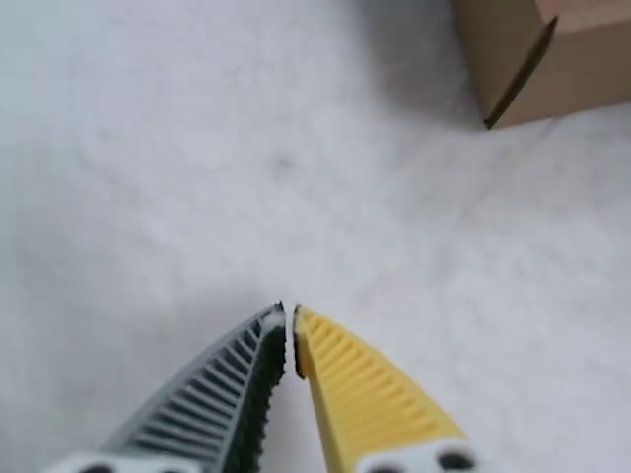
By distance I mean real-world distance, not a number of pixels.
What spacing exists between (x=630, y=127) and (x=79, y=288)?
0.217 m

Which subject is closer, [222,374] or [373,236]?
[222,374]

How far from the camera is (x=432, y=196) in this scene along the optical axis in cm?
16.7

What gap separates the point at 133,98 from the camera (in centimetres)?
18.4

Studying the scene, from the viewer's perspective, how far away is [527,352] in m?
0.154

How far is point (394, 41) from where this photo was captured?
0.179 metres

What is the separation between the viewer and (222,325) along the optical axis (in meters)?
0.166

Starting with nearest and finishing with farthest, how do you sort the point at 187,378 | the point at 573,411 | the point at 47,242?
the point at 187,378 < the point at 573,411 < the point at 47,242

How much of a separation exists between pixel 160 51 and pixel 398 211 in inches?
4.72

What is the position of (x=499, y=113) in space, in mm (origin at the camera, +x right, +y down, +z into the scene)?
(64, -44, 157)

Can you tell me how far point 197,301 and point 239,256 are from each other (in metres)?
0.023

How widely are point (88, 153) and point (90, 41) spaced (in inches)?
1.99

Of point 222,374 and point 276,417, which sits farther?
point 276,417

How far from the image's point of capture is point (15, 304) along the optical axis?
0.572 feet

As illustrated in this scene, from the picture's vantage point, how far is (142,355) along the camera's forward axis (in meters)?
0.166

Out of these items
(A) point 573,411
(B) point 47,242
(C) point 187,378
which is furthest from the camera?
(B) point 47,242

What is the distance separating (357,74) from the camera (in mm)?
178

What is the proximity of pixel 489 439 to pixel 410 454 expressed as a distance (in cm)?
8.7

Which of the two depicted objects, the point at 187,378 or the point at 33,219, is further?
the point at 33,219

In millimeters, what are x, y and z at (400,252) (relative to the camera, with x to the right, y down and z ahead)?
(31, 6, 164)

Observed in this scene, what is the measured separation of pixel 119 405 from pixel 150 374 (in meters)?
0.015

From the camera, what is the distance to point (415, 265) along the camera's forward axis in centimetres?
16.3

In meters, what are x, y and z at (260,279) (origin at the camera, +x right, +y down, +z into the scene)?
(-0.021, 0.016, 0.167)
